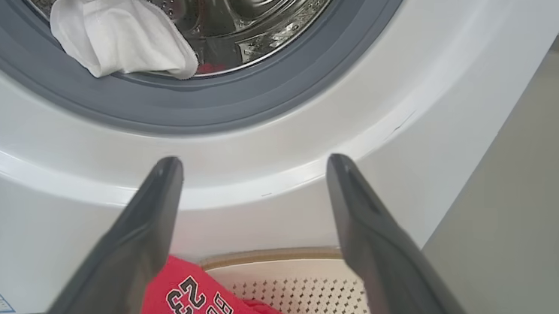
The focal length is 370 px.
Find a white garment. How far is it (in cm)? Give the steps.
Location: (114, 31)
Opposite edges: (53, 4), (192, 75)
Size in the image = sqrt((192 - 53)**2 + (75 - 4)**2) = 156 px
Physical size ~ 13.8 cm
Distance = focal length * physical size / size in the image = 370 * 13.8 / 156 = 32.7 cm
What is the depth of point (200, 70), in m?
0.361
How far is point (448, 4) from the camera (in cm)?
27.6
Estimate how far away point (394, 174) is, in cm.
37.1
